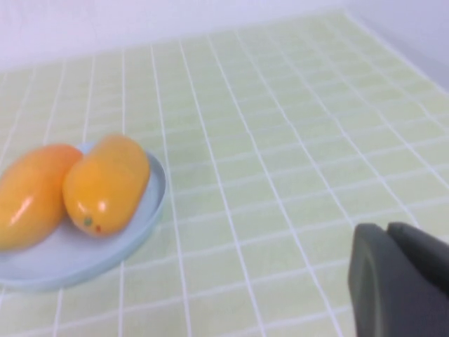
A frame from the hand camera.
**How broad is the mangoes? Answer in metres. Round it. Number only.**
0.06

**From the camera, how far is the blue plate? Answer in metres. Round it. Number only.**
0.41

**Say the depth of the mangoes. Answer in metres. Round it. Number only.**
0.36

